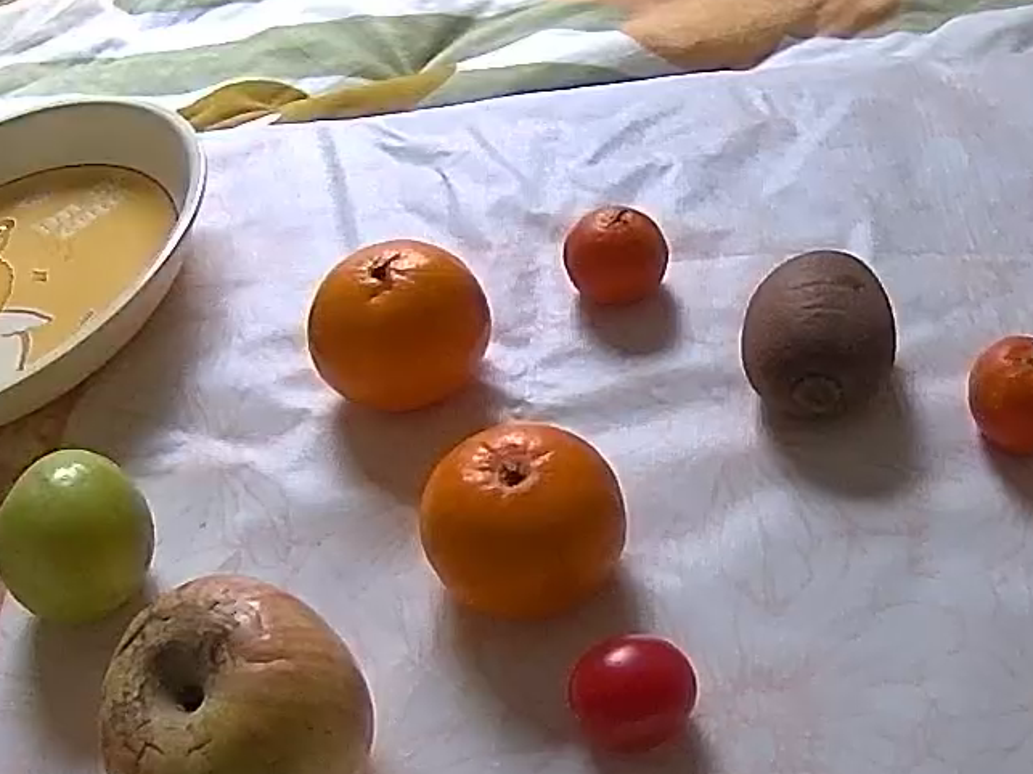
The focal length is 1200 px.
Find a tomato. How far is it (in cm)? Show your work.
Location: (628, 684)
Opposite edges: (567, 693), (696, 693)
Span in pixels = 696 − 567 = 129 px
Real span ≈ 3.4 cm
Distance = focal length × real span / span in pixels = 1200 × 3.4 / 129 = 31.6 cm
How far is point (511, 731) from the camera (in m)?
0.33
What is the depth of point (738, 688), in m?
0.33
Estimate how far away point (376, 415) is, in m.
0.40
